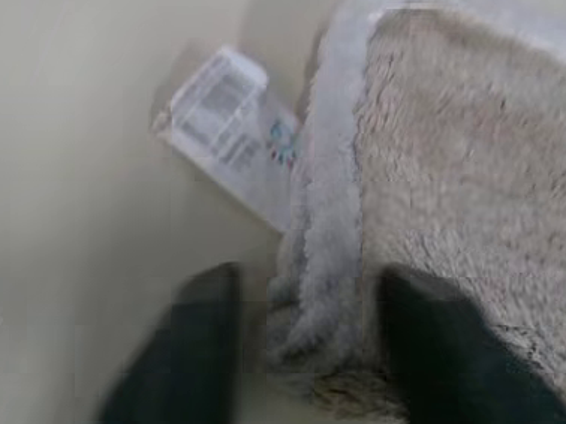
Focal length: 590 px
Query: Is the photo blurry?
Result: Yes, the photo is blurry.
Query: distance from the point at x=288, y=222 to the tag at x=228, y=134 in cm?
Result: 2.1
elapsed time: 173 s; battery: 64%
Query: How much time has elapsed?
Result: 173 s
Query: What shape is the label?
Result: Roughly rectangular
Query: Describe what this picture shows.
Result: A fluffy, pale brown and grey cloth with a white label sticking out from its edge lies on a plain light surface, with two dark gripper fingers at the bottom.
